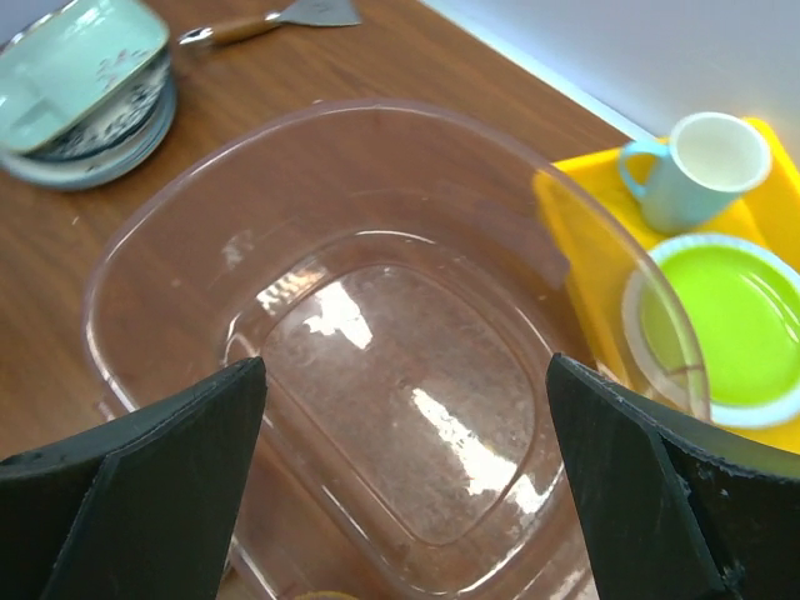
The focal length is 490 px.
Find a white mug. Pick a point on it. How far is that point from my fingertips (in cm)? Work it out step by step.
Where the fingertips would meet: at (405, 367), depth ≈ 14.9 cm
White mug: at (715, 156), depth ≈ 42.6 cm
Ahead = object depth - fingertip depth = 42.6 - 14.9 = 27.7 cm
Right of the fingertips ≈ 26.9 cm
Down from the fingertips ≈ -15.0 cm
Distance = √(ahead² + right² + down²) = √(27.7² + 26.9² + (-15.0)²) = 41.4 cm
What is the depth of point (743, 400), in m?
0.417
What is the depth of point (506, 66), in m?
0.602
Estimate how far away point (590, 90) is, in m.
0.587
